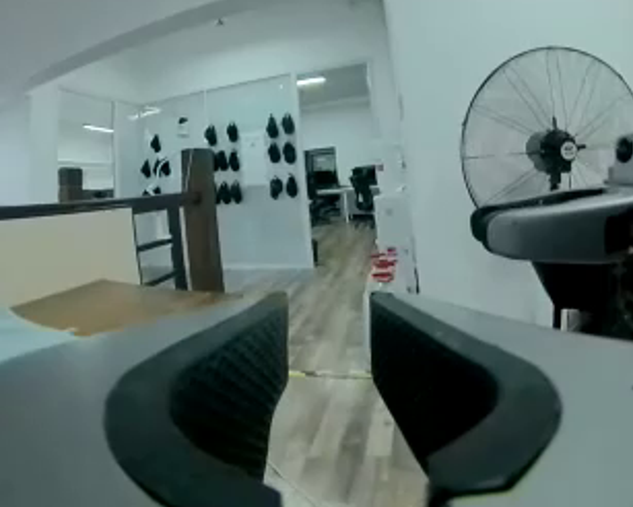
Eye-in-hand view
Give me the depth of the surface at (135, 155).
3.86 meters.

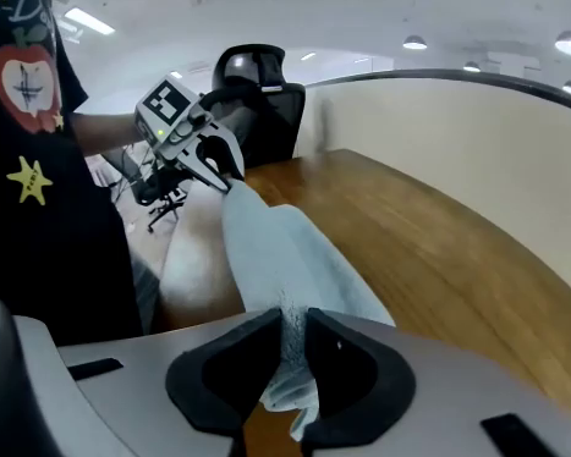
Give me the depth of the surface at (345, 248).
0.27 meters.

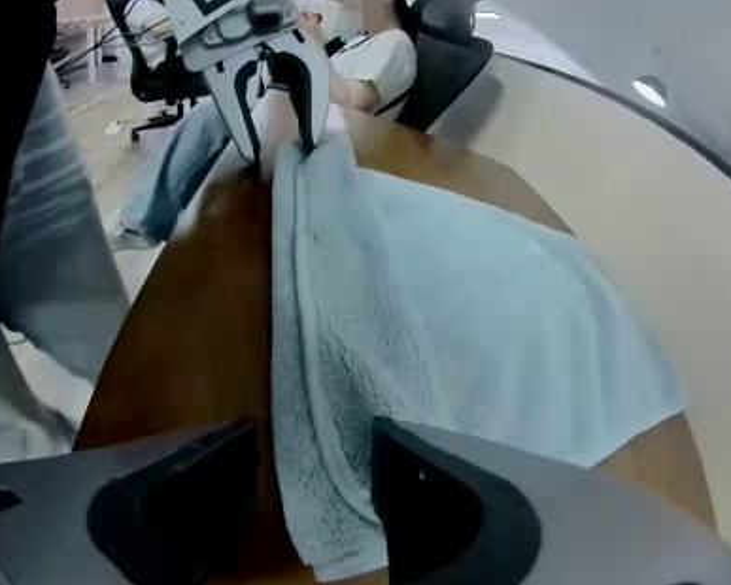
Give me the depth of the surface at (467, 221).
0.31 meters.

